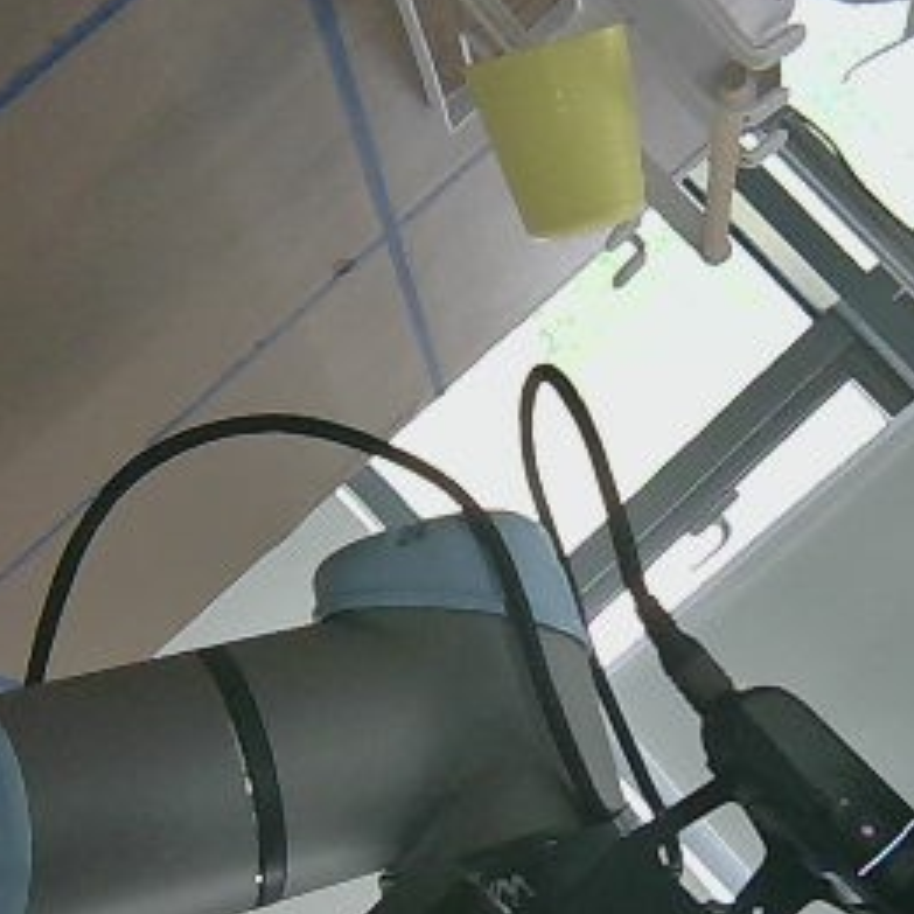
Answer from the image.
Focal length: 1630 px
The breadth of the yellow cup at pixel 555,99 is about 63 mm.
